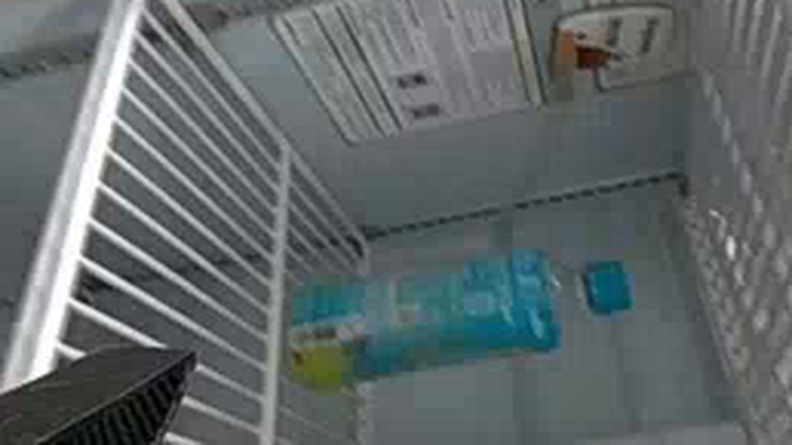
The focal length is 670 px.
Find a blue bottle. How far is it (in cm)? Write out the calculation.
Pixel: (437, 317)
Opposite edges: (288, 340), (555, 299)
Span in pixels = √((555 − 288)² + (340 − 299)²) = 270 px
Real span ≈ 15.9 cm
Depth = focal length × real span / span in pixels = 670 × 15.9 / 270 = 39.5 cm
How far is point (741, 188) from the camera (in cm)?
37.9
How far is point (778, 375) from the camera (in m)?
0.389
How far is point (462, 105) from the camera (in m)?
0.459
